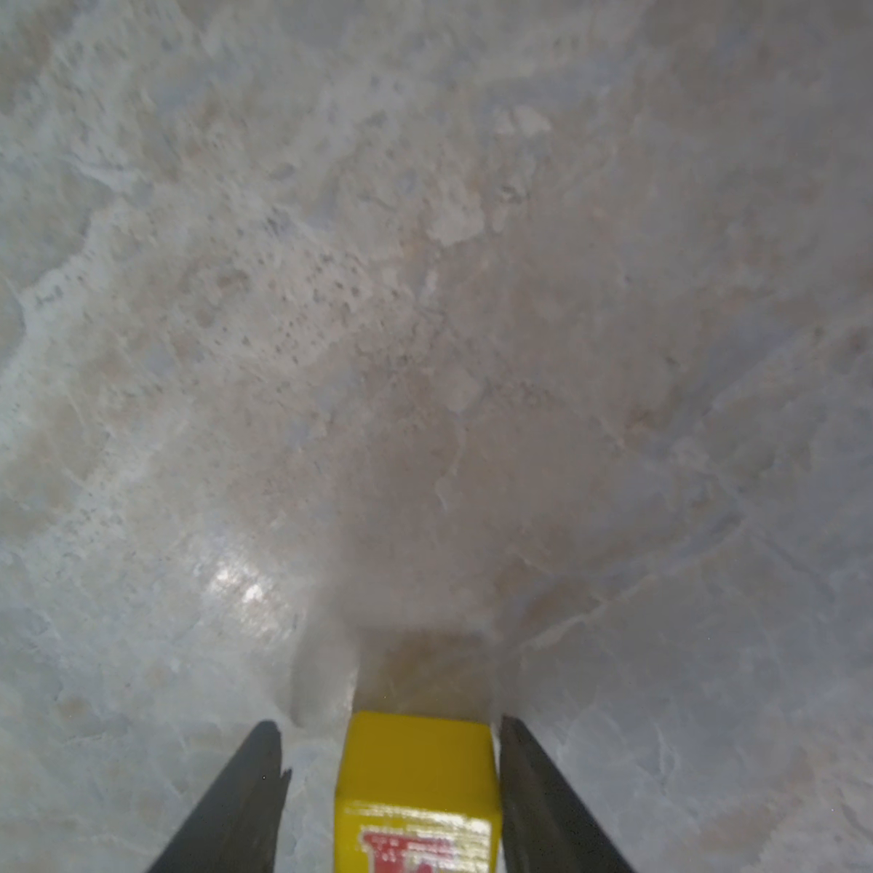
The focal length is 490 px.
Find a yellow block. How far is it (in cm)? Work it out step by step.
Position in the image: (415, 786)
Edges: (336, 792), (498, 792)
Apparent size = 498 - 336 = 162 px
True size ≈ 2.8 cm
Distance from the camera = focal length · true size / apparent size = 490 · 2.8 / 162 = 8.5 cm
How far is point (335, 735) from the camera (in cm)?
10.1
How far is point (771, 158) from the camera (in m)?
0.071
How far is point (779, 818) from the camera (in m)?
0.097
